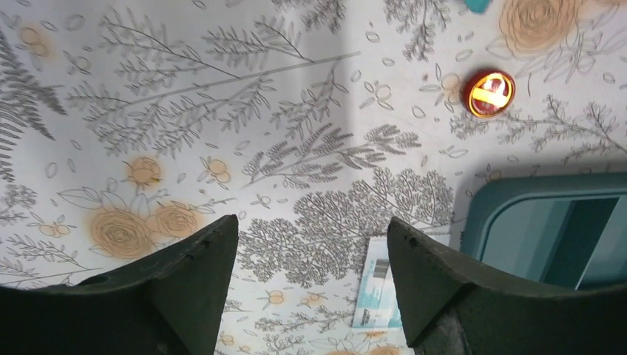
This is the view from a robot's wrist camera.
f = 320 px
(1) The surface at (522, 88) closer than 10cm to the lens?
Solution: no
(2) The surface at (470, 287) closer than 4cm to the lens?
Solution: no
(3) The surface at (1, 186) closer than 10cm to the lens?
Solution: no
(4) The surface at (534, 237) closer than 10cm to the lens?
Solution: no
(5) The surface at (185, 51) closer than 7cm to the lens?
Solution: no
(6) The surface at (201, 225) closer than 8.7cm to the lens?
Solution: no
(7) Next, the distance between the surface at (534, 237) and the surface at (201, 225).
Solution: around 23.6cm
